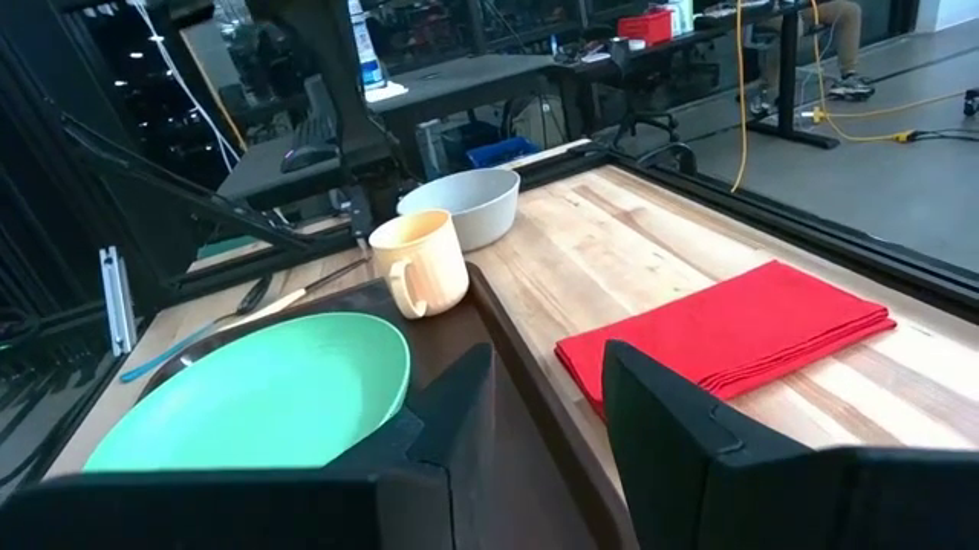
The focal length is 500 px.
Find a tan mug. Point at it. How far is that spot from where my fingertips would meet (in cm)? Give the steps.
Where the fingertips would meet: pixel (547, 361), depth ≈ 10.9 cm
Tan mug: pixel (419, 260), depth ≈ 47.5 cm
Forward = object depth − fingertip depth = 47.5 − 10.9 = 36.6 cm
Right of the fingertips ≈ -8.6 cm
Down from the fingertips ≈ -3.4 cm
Distance = √(forward² + right² + down²) = √(36.6² + (-8.6)² + (-3.4)²) = 37.8 cm
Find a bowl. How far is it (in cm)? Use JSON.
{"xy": [474, 193], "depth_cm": 72.3}
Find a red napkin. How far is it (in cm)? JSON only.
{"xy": [762, 323], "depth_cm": 38.1}
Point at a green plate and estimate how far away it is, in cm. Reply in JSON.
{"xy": [291, 391], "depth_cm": 45.5}
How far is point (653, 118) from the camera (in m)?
3.482
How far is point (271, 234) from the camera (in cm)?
72.8
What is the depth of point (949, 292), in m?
0.357
